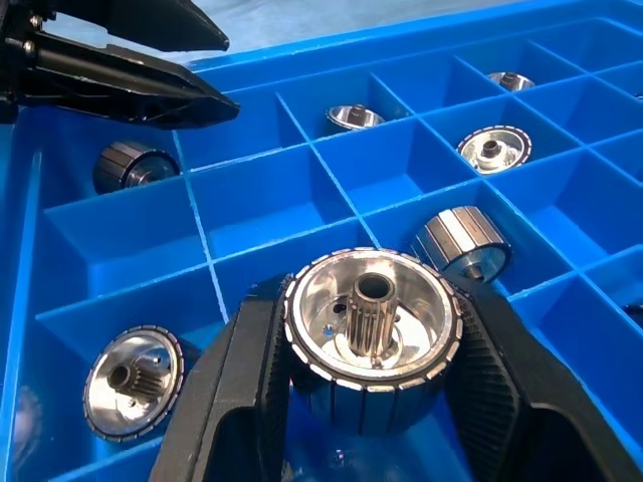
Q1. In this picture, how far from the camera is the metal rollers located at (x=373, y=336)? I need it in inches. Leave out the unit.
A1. 3.1

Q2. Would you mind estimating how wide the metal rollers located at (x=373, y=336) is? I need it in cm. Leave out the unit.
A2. 3.1

